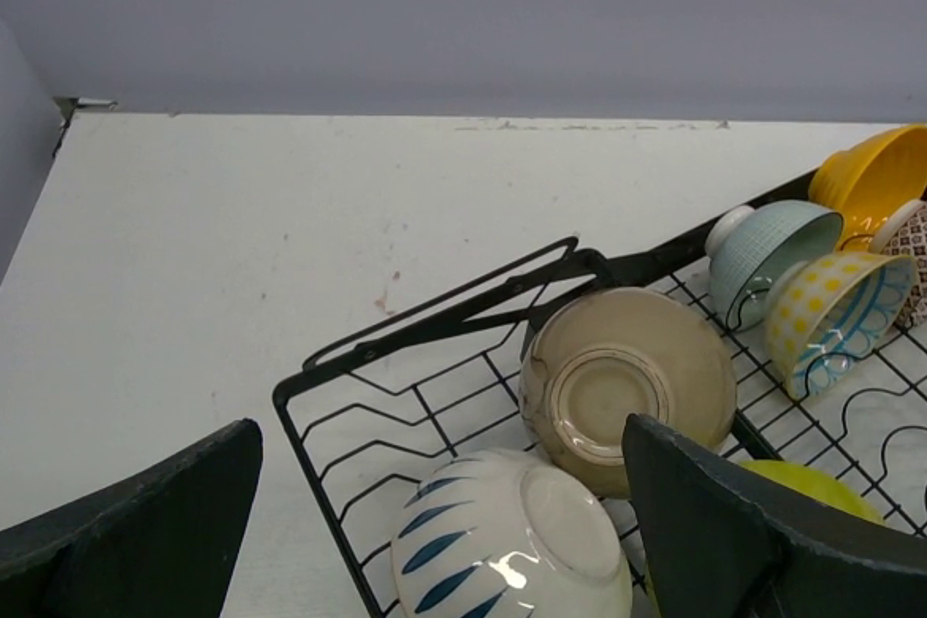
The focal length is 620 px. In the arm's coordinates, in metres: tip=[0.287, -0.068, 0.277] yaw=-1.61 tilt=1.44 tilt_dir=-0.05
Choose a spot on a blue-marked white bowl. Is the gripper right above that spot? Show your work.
Blue-marked white bowl: pixel (511, 572)
Spot straight below the gripper: (437, 547)
Error right in the picture: about 0.027 m
Error up in the picture: about -0.010 m
Picture right, in the arm's axes = (cos(yaw), sin(yaw)) = (cos(-1.61), sin(-1.61)) = (-0.039, -0.999)
Picture up, in the arm's axes = (-sin(yaw), cos(yaw)) = (0.999, -0.039)
Move = error right * picture right + error up * picture up = 0.027 * (-0.039, -0.999) + (-0.010) * (0.999, -0.039) = (-0.011, -0.027) m
Goal = tip + move = (0.287, -0.068) + (-0.011, -0.027) = (0.276, -0.095) m
Distance to move = sqrt((-0.011)^2 + (-0.027)^2) = 0.029 m
Lined up (within 0.02 m)? 0.029 >= 0.02, so no
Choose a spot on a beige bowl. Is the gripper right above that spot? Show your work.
Beige bowl: pixel (623, 350)
Spot straight below the gripper: (437, 547)
Error right in the picture: about 0.085 m
Error up in the picture: about 0.089 m
Picture right, in the arm's axes = (cos(yaw), sin(yaw)) = (cos(-1.61), sin(-1.61)) = (-0.039, -0.999)
Picture up, in the arm's axes = (-sin(yaw), cos(yaw)) = (0.999, -0.039)
Move = error right * picture right + error up * picture up = 0.085 * (-0.039, -0.999) + 0.089 * (0.999, -0.039) = (0.086, -0.088) m
Goal = tip + move = (0.287, -0.068) + (0.086, -0.088) = (0.373, -0.156) m
Distance to move = sqrt(0.086^2 + (-0.088)^2) = 0.123 m
Lined up (within 0.02 m)? 0.123 >= 0.02, so no
